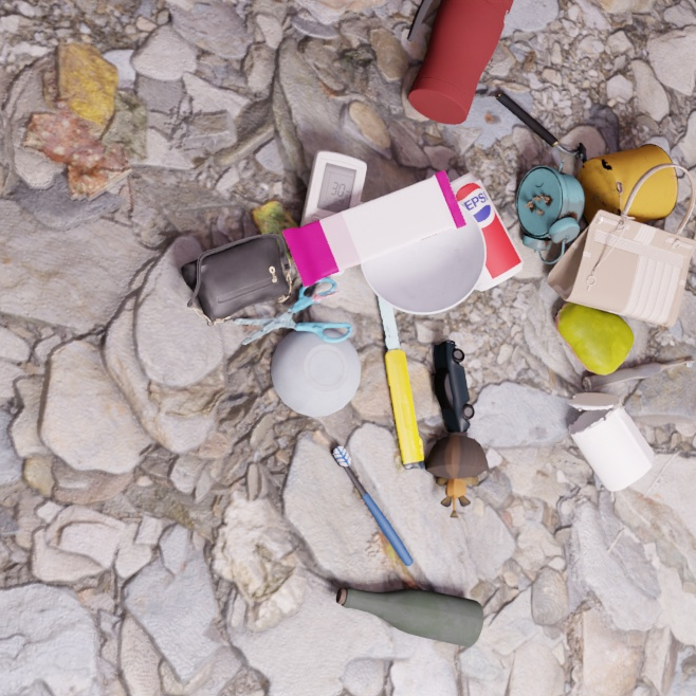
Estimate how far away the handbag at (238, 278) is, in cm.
106.4
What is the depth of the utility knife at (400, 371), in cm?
115.5
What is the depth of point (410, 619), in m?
1.091
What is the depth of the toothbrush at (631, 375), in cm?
130.5
